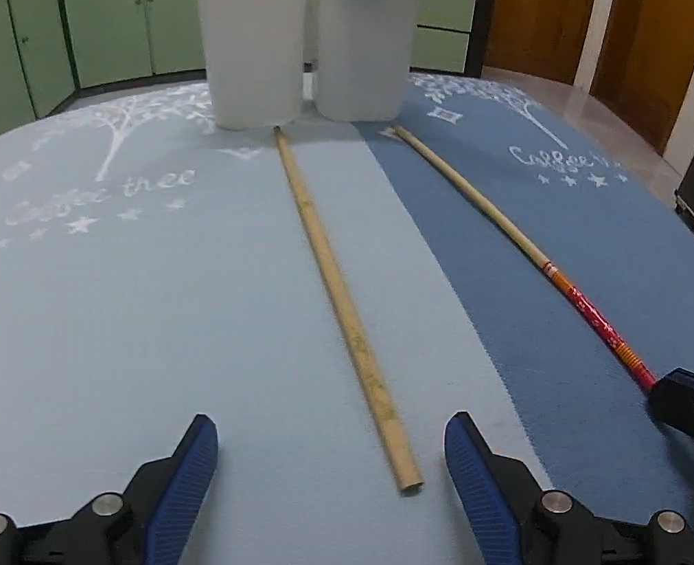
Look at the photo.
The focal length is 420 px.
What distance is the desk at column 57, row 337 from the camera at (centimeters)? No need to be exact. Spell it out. Fifteen centimetres
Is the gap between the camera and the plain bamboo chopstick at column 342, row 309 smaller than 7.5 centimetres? No
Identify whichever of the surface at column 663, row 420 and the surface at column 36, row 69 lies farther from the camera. The surface at column 36, row 69
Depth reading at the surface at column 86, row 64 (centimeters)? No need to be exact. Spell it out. One hundred sixty-nine centimetres
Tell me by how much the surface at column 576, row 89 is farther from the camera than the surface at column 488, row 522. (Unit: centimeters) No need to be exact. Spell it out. Two hundred twenty-nine centimetres
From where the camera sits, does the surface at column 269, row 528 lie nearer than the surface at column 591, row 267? Yes
